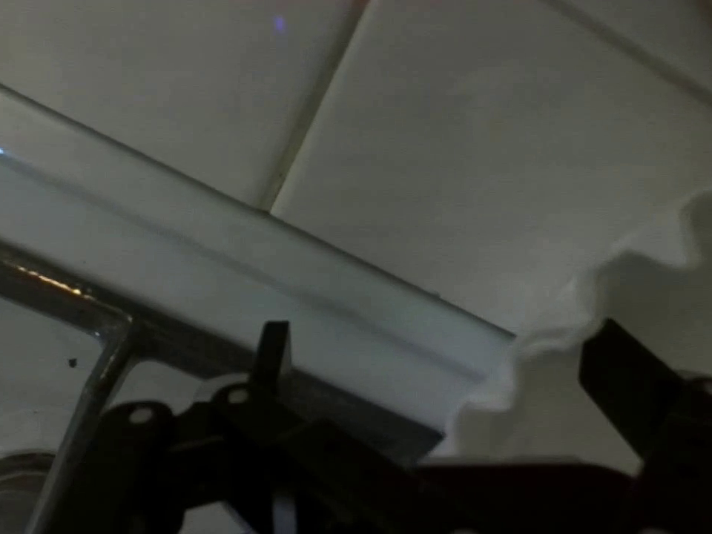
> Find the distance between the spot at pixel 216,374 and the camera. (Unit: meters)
0.178 m
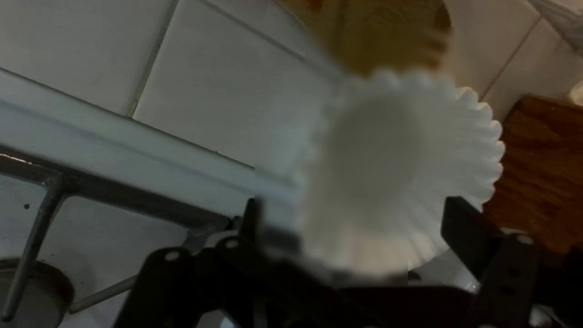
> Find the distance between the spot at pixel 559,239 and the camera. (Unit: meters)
0.209 m
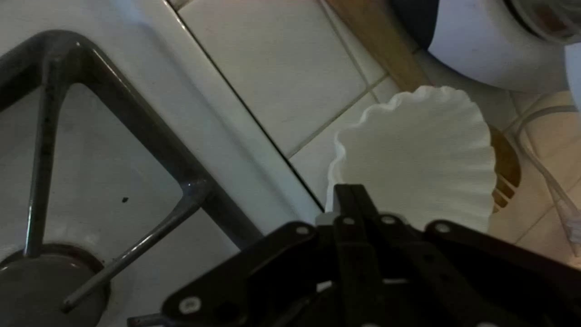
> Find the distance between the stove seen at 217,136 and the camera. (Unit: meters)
0.219 m
